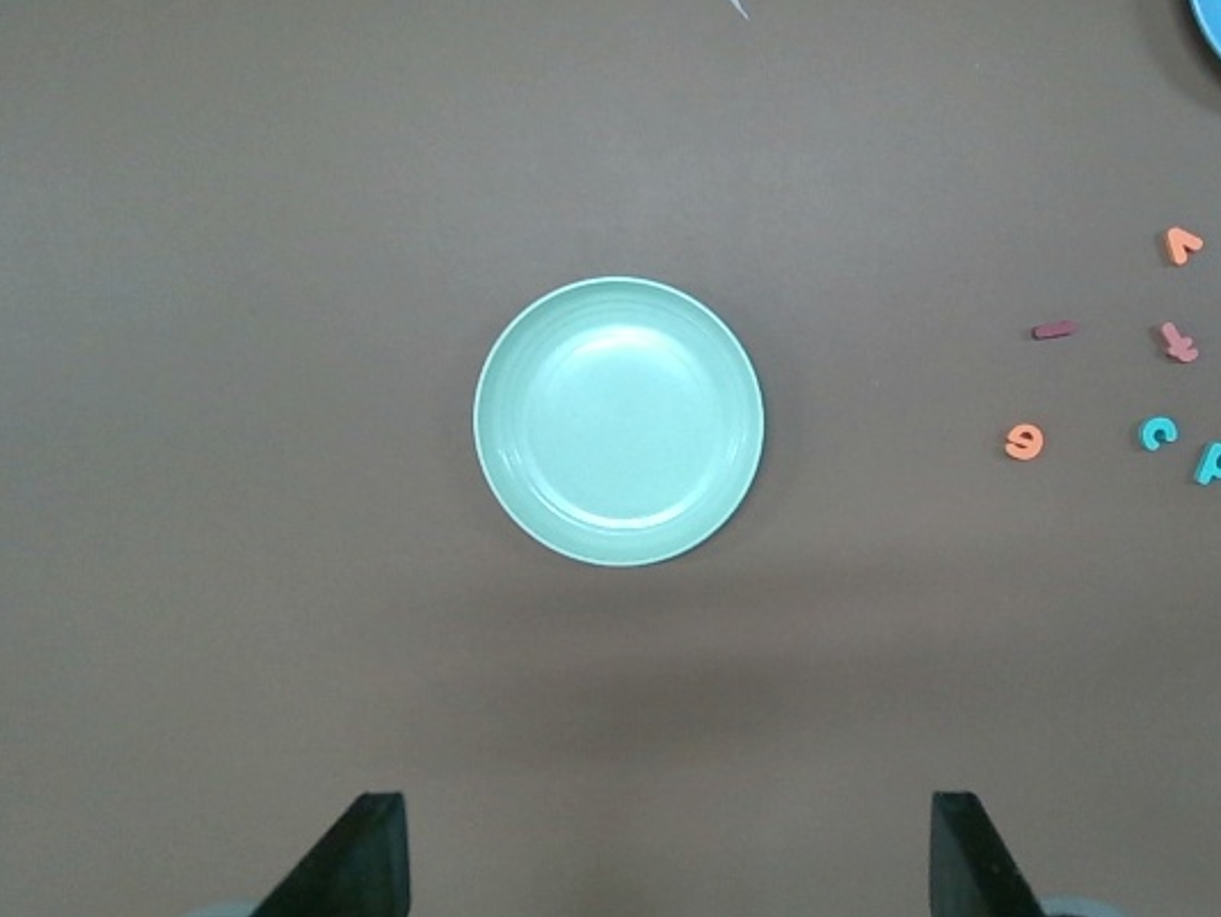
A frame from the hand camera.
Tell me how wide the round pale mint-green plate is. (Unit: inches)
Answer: ~7.7 inches
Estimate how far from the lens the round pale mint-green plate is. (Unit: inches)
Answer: ~24.5 inches
